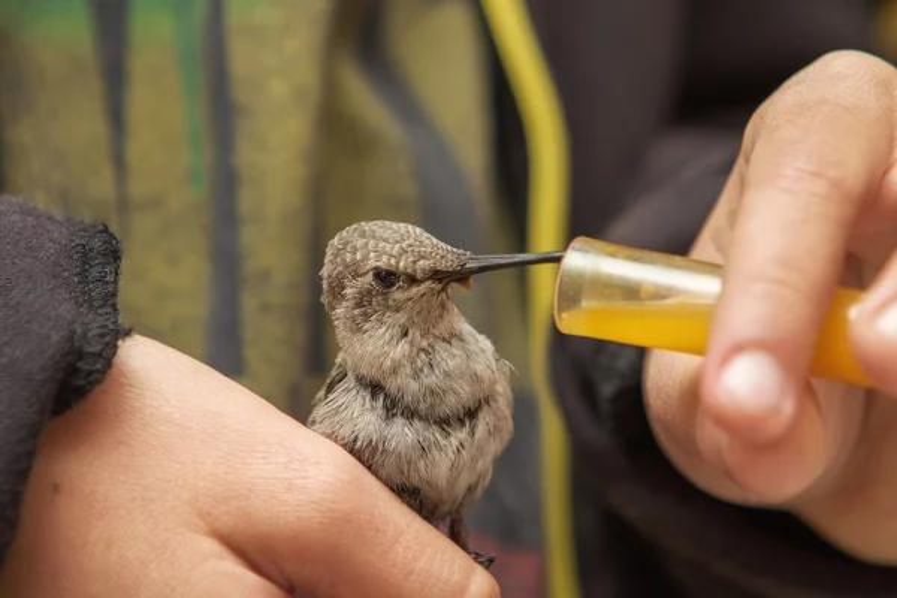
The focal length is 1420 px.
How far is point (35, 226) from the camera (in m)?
0.193
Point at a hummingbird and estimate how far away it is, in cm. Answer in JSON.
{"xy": [414, 370], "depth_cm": 20.6}
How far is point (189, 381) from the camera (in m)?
0.191
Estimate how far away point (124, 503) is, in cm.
18.3
